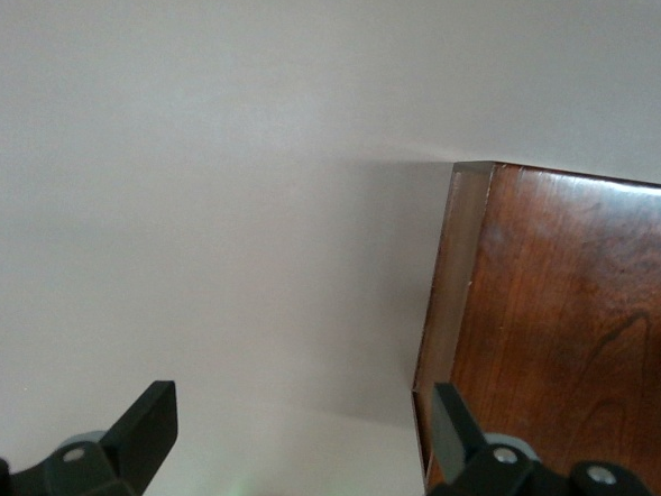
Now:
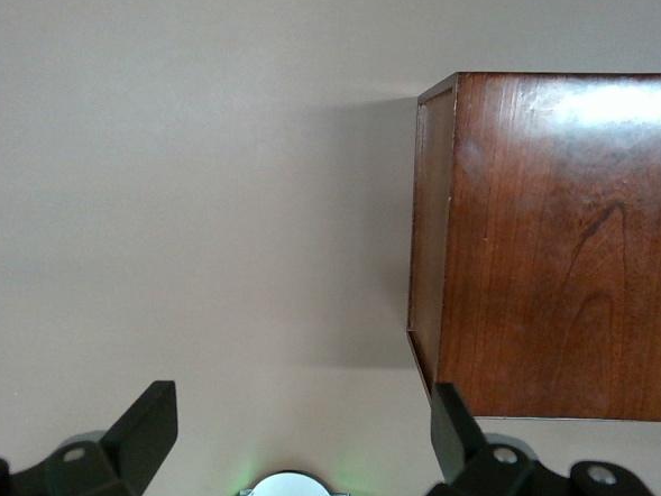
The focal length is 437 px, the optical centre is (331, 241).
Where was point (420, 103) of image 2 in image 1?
[455, 170]
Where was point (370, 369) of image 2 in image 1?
[370, 422]
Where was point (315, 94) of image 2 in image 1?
[353, 146]
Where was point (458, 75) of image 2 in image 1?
[494, 164]
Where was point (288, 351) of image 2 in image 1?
[291, 391]
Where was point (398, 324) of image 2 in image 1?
[404, 386]
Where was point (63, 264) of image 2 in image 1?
[88, 272]
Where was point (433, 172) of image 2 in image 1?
[458, 246]
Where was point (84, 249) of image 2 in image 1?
[110, 262]
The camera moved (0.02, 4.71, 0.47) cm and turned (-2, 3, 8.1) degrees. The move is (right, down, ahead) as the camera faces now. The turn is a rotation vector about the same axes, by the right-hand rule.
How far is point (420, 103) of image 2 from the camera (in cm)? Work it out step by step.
Match in image 1: (455, 170)
Lens distortion: small
Corrected for the turn = (455, 170) rotated by (2, -3, -8.1) degrees = (419, 140)
Parallax in y = 140 - 103 = 37 px
Pixels from centre = 140 - 241 = -101 px
Depth = (focal length × move down - pixels from centre × move ahead) / parallax = (437 × 4.71 - (-101) × 0.47) / 37 = (2058.27 - (-47.47)) / 37 = 2105.74 / 37 = 56.9 cm
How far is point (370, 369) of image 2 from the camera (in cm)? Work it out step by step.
Match in image 1: (370, 422)
Lens distortion: small
Corrected for the turn = (370, 422) rotated by (2, -3, -8.1) degrees = (370, 398)
Parallax in y = 398 - 369 = 29 px
Pixels from centre = 398 - 241 = 157 px
Depth = (focal length × move down - pixels from centre × move ahead) / parallax = (437 × 4.71 - 157 × 0.47) / 29 = (2058.27 - 73.79) / 29 = 1984.48 / 29 = 68.4 cm
